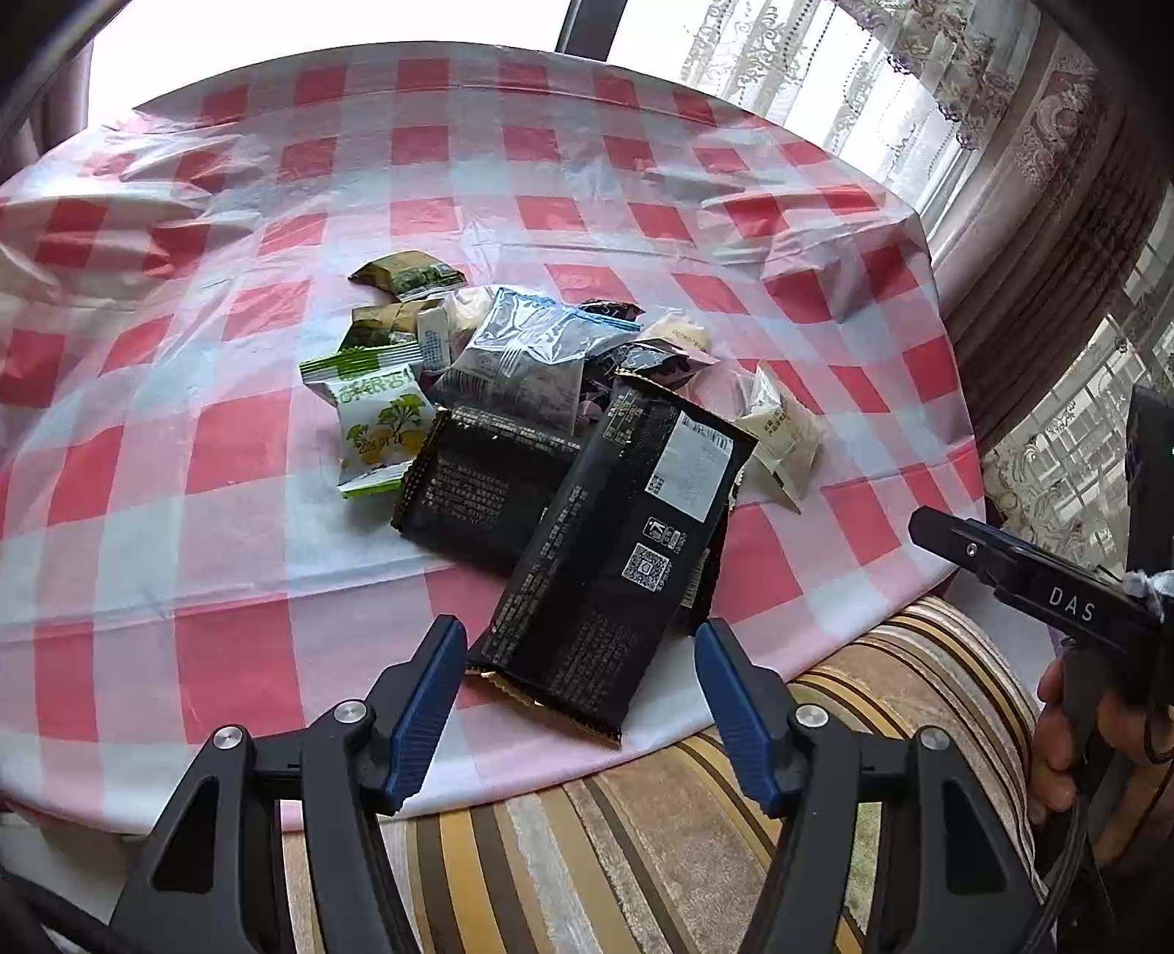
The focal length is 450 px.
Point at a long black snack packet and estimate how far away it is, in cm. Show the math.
Pixel: (605, 571)
Edge pixels: (541, 519), (687, 589)
Span in the image = √((687 − 541)² + (589 − 519)²) = 162 px
Real span ≈ 5.7 cm
Distance = focal length × real span ÷ span in the image = 450 × 5.7 ÷ 162 = 15.8 cm
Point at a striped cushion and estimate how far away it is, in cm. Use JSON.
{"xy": [646, 856], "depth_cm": 10.0}
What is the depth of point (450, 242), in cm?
29.3
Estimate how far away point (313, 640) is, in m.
0.14
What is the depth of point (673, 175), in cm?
38.8
